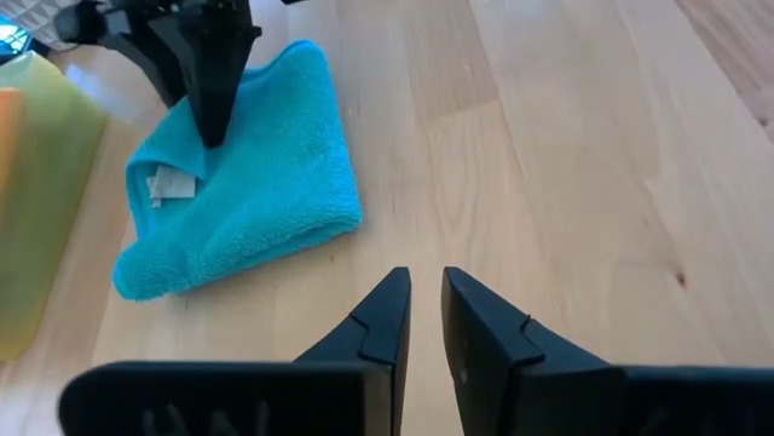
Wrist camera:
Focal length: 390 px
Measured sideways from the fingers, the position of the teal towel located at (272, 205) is 0.076 m left.
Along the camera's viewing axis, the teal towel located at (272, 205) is 0.217 m out.
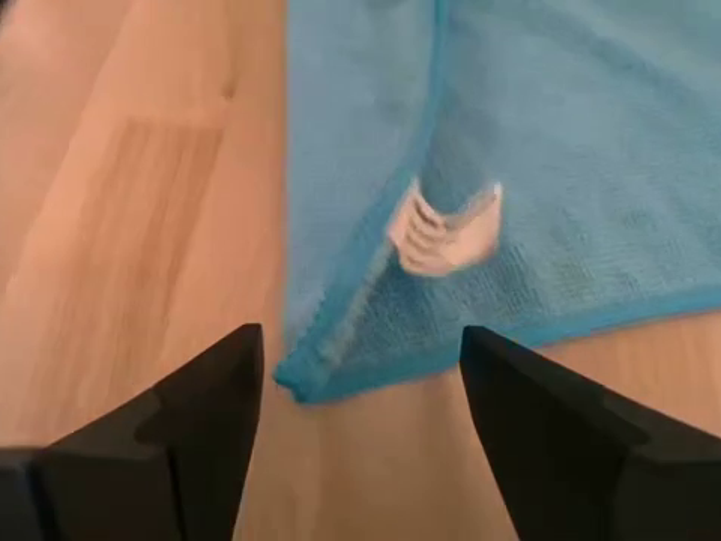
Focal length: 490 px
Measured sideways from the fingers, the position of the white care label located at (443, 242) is 0.020 m right.
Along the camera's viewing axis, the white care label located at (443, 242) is 0.125 m out.
